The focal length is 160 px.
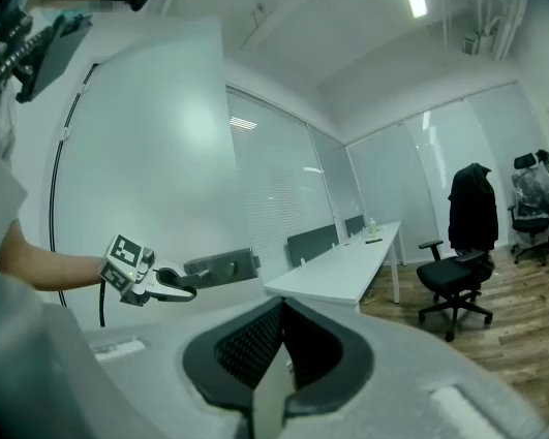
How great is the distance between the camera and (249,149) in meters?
1.11

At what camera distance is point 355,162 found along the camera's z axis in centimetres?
247.1

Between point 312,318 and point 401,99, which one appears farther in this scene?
point 401,99

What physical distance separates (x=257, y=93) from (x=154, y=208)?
4.629 ft

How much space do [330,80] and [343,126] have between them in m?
1.08

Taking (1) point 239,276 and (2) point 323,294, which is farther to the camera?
(2) point 323,294

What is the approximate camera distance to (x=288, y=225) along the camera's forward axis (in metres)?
1.22

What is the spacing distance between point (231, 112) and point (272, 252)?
111.1cm

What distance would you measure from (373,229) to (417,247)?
1270 mm

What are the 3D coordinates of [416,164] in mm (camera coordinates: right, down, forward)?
(2111, -831, 1737)

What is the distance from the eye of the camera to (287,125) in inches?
59.05

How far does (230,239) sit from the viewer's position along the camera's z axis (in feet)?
2.89

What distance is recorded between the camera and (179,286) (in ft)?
0.97

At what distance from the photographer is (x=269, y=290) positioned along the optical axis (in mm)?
892

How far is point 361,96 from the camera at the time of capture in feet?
6.78

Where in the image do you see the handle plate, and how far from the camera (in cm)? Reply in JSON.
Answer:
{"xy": [224, 264], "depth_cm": 34.7}

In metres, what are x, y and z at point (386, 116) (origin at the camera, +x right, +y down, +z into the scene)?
(1.787, -1.698, 1.890)

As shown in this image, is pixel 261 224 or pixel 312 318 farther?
pixel 261 224
